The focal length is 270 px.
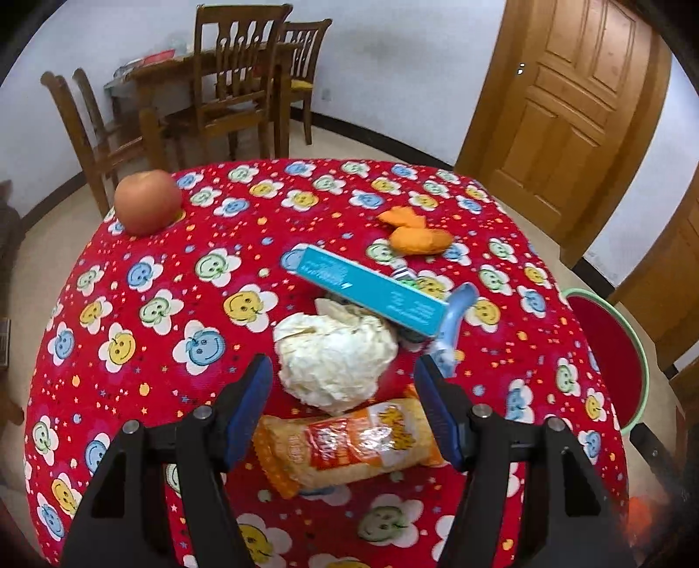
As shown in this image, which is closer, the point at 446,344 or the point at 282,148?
the point at 446,344

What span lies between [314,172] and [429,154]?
60.40 inches

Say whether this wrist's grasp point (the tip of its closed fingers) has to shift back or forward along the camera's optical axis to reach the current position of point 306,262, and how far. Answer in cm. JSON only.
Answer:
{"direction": "forward", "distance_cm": 2.5}

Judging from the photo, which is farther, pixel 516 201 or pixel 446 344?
pixel 516 201

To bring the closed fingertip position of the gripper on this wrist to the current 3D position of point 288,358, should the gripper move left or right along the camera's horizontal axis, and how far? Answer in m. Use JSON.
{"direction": "left", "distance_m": 0.027}

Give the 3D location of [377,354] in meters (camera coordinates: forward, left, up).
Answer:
(0.131, -0.016, -0.033)

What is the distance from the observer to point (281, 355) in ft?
0.413

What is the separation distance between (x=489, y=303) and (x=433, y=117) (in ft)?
5.297

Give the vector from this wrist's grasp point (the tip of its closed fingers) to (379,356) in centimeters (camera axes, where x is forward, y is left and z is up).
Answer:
(0.1, -1.7, 0.1)

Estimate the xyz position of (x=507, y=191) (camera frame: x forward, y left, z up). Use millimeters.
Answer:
(1492, -1085, 657)

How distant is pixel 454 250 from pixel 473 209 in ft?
0.356

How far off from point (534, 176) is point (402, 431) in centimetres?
184.4

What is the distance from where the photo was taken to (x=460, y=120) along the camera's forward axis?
1253mm

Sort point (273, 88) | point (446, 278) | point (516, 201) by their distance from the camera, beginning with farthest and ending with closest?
point (516, 201) → point (273, 88) → point (446, 278)

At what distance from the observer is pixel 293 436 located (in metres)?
0.119

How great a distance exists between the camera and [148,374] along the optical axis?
138mm

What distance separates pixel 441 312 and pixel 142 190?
27.2 centimetres

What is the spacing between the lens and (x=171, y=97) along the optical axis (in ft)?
4.117

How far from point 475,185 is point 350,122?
1.757 meters

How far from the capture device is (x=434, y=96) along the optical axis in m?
1.249

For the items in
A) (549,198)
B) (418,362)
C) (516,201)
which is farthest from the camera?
(516,201)

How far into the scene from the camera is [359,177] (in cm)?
31.8

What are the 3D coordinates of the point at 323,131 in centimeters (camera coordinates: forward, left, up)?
(187.0, 17.9, 125.3)

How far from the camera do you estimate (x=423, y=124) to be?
4.666 feet

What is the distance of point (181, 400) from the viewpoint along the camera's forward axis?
5.24 inches

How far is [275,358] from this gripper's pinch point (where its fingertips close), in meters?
0.056

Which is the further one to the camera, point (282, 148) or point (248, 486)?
point (282, 148)
